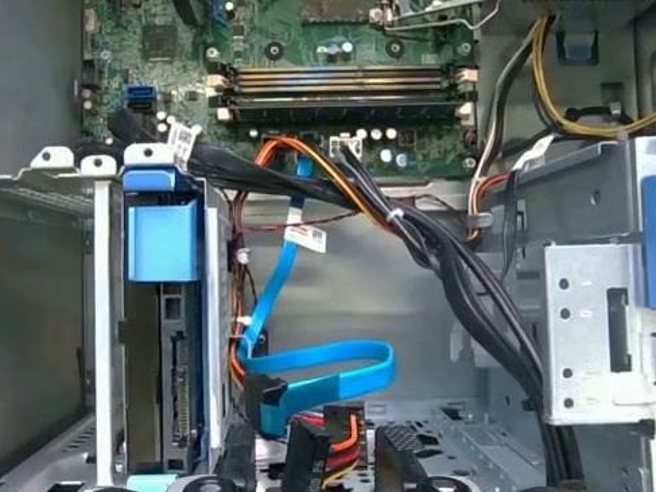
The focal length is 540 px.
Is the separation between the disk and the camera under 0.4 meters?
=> yes
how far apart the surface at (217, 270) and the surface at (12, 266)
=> 0.114 meters
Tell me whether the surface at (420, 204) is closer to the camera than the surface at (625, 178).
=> no
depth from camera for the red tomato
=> not in the image
